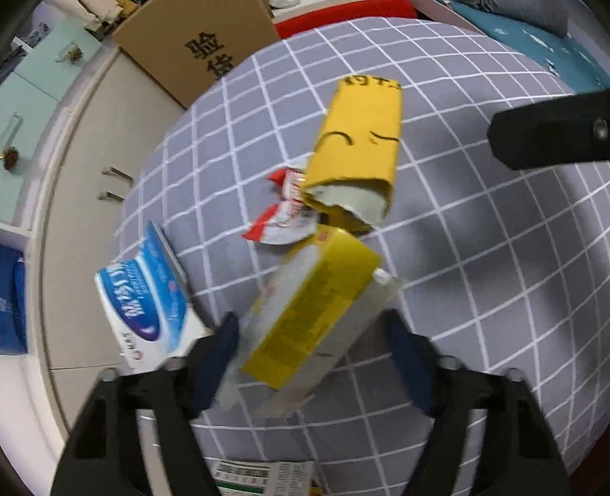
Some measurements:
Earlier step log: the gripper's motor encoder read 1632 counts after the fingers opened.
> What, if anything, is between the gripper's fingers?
A yellow and white package
> From the camera, how far is the point at (x=109, y=280)? In inches, please. Digits only.
5.9
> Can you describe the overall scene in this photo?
A gripper with dark fingers is over a grey surface with a white grid pattern, where several small packages and wrappers lie. A cardboard box with Chinese characters stands near the top, and pale cabinets with handles are on the left.
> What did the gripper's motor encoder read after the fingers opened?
1632 counts
> Distance from camera to the point at (x=351, y=350): does it exceed 11 inches? (Y/N)
N
> Need depth of the small yellow box at (x=309, y=304) from the camera. In inches, please. Digits only.
3.6
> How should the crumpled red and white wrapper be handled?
Pinch it gently, since it is light and flexible and could slip or crumple further.
